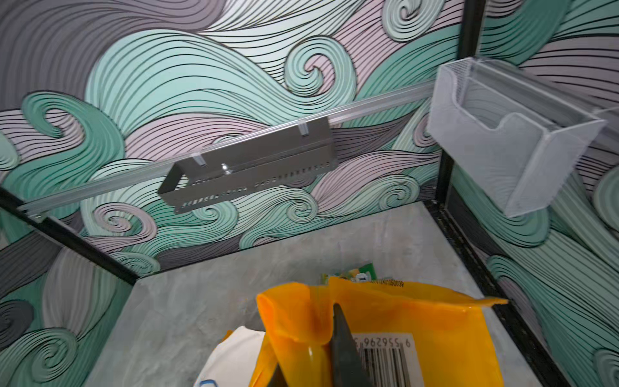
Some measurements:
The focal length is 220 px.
From where the picture was taken, pixel x=433, y=50 is about 19.2 inches away.
Comparing how far pixel x=354, y=356 and pixel x=567, y=173 are from the camera, the nearer is pixel x=354, y=356.
The depth of pixel x=280, y=171 is 18.0 inches.
